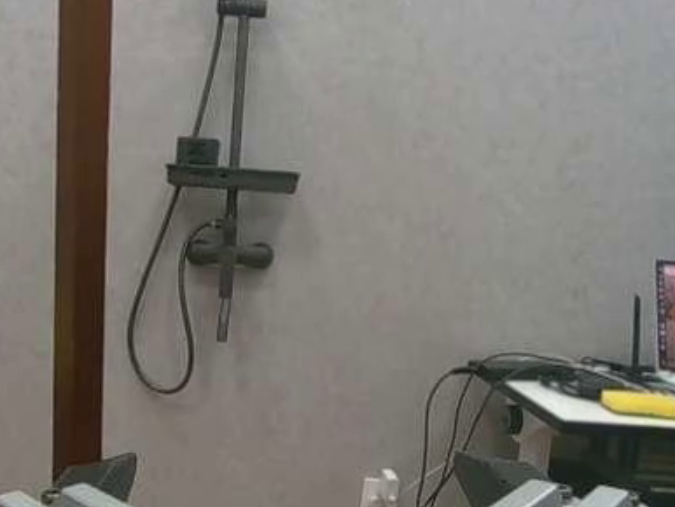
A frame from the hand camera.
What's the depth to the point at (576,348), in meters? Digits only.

1.662

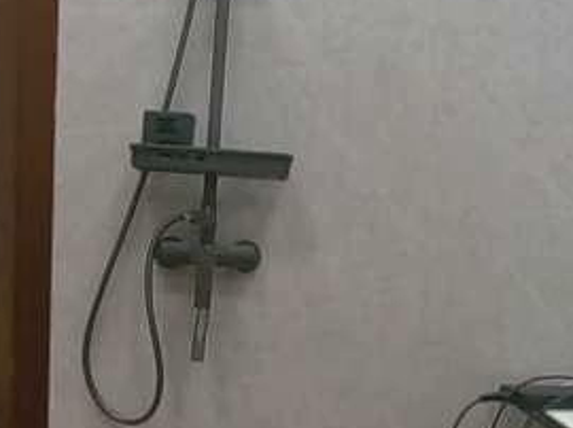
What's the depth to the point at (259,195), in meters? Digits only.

1.561

